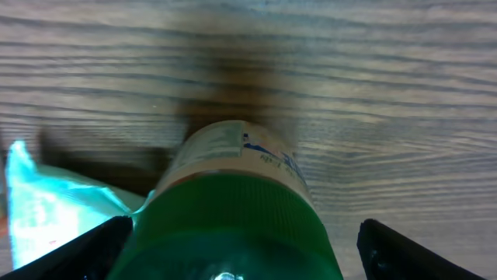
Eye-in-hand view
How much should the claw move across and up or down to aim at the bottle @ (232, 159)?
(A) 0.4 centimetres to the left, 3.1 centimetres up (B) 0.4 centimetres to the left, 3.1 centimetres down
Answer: A
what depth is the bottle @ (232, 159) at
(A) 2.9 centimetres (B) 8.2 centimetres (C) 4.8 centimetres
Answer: B
